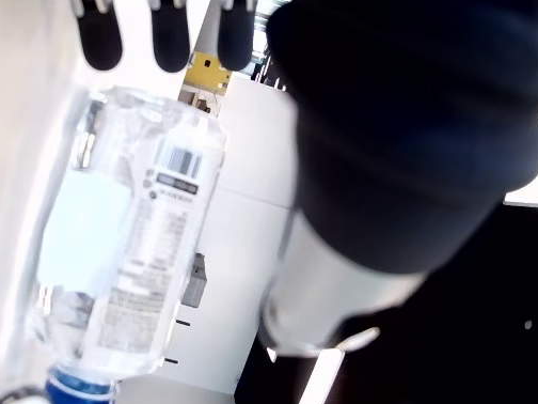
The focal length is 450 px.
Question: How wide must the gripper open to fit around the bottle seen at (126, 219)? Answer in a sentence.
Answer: My estimate is 0.056 meters.

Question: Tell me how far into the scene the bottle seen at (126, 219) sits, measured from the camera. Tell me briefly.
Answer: 0.146 meters.

